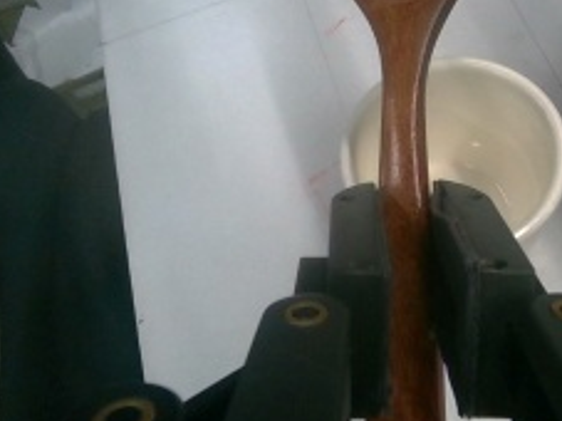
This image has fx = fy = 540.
Question: Which one is more in the foreground, the spot at 65,169 or the spot at 25,6? Format: JSON
Answer: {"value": "spot at 65,169"}

Question: Where in the image do you see the spoon handle, and how far from the camera (in cm)? Format: JSON
Answer: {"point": [404, 310], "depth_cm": 8.7}

